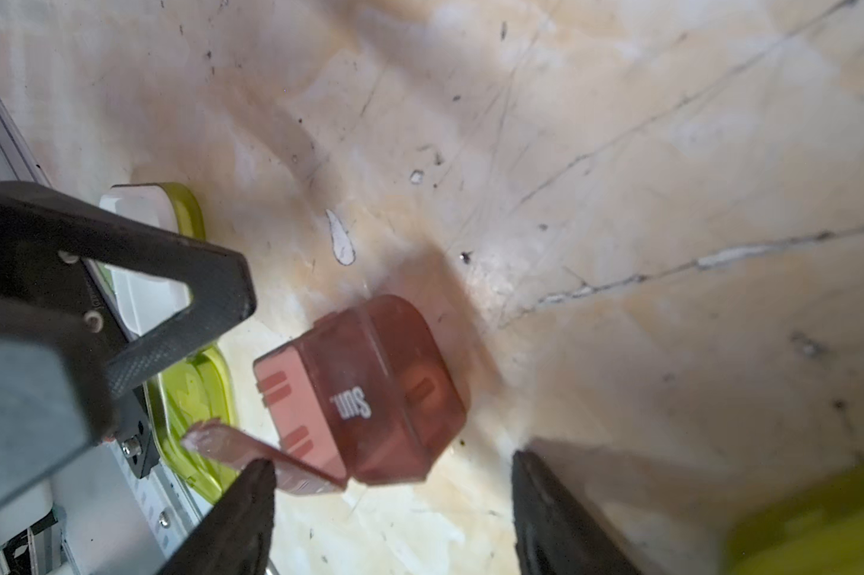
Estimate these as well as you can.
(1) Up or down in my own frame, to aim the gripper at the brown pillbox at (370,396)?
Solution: up
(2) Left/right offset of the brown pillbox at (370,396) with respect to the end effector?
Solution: left 0.2 inches
